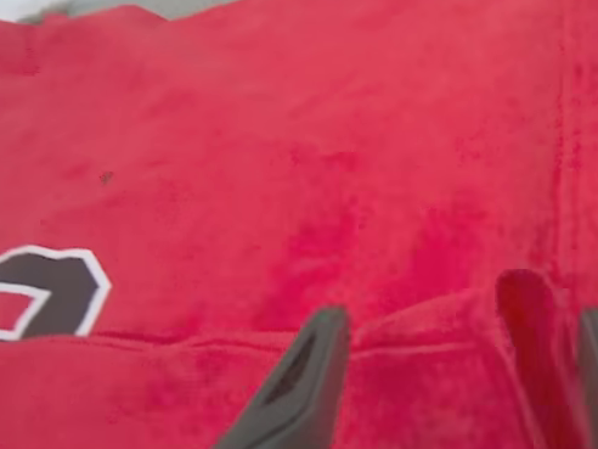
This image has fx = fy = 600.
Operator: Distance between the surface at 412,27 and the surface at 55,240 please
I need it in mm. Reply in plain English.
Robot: approx 125 mm
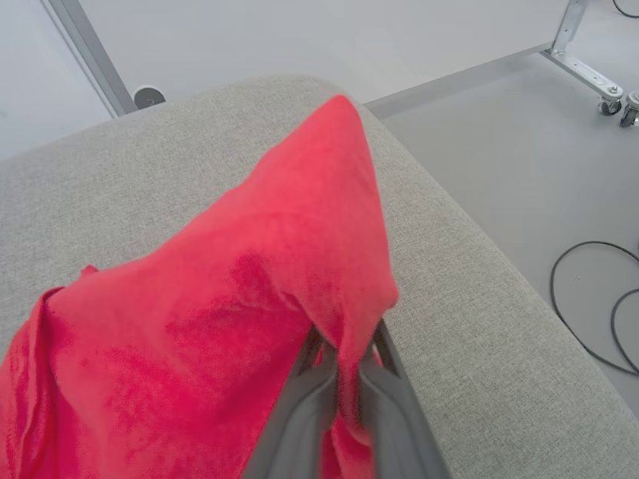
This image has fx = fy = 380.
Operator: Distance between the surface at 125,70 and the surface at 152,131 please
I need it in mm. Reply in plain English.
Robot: approx 290 mm
